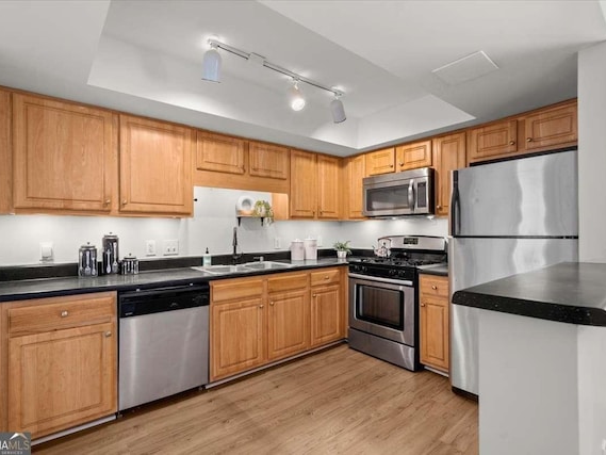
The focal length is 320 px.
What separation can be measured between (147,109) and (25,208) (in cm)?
108

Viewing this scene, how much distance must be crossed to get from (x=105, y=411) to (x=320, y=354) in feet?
6.44

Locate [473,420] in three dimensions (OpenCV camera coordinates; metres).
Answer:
(1.18, 1.33, 2.23)

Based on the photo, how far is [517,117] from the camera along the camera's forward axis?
2.70 m

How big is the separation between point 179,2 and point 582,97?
2.34 meters

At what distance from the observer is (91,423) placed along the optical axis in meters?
2.13

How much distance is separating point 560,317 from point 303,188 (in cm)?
323

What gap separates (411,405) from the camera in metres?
2.42

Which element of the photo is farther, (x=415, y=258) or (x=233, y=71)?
(x=415, y=258)

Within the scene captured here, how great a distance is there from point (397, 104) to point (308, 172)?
122 centimetres

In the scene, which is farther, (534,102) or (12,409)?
(534,102)

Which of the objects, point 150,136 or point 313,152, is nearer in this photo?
point 150,136

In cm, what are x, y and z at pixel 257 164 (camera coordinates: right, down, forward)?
(-47, -65, 336)

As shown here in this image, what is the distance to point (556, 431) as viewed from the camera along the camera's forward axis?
0.72m

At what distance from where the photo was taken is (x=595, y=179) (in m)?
1.74

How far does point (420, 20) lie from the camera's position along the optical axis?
61.3 inches

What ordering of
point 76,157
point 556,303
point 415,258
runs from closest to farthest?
point 556,303 → point 76,157 → point 415,258

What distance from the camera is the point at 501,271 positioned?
2374mm

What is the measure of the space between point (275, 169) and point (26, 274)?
89.6 inches

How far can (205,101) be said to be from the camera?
2615mm

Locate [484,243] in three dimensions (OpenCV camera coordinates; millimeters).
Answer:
(1384, 122, 2462)

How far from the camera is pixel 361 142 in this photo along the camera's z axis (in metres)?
3.82

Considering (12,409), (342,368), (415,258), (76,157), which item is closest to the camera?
(12,409)
